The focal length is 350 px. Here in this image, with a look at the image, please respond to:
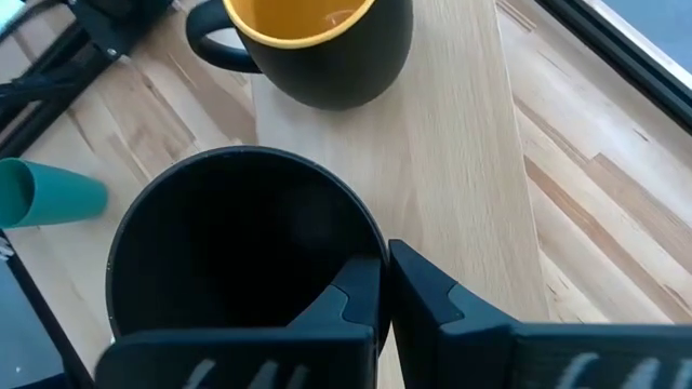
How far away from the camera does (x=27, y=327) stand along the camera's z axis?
0.49m

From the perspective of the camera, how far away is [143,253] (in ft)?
0.35

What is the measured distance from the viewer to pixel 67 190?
0.42 meters

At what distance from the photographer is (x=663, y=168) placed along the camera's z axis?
14.00 inches

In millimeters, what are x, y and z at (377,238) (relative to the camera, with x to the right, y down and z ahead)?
(7, 12, 98)

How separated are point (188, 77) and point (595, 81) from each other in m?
0.49

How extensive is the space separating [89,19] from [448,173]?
51.4 centimetres

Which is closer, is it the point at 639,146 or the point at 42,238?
the point at 639,146

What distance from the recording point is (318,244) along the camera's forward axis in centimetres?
14.2

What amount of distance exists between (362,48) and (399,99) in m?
0.09

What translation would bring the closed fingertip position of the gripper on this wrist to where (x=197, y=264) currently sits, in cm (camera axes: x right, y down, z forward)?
(-6.8, 0.7, 2.0)

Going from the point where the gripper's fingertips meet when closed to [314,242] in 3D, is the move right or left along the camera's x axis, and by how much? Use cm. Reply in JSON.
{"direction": "left", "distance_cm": 2.6}

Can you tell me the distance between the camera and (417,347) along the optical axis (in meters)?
0.07

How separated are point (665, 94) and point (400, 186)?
31.1cm

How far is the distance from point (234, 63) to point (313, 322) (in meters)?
0.23

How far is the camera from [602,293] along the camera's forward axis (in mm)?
357

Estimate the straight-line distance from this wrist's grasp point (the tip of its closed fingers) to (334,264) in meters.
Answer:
0.04

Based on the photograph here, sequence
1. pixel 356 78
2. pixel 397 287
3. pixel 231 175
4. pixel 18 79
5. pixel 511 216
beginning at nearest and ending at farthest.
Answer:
pixel 397 287 → pixel 231 175 → pixel 356 78 → pixel 511 216 → pixel 18 79

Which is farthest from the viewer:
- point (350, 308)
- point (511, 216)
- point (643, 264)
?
point (643, 264)

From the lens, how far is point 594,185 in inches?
14.45

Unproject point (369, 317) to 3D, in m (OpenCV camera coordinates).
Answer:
(0.003, 0.021, 0.061)

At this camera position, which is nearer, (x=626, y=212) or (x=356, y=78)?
(x=356, y=78)

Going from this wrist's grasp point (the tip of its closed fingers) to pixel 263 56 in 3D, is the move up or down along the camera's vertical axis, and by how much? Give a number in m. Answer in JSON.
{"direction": "up", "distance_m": 0.092}

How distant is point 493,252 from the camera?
245mm

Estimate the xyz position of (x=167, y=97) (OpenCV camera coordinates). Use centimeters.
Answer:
(-25.4, -13.3, 47.7)

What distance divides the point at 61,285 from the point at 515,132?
0.60 metres

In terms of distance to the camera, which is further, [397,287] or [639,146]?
[639,146]
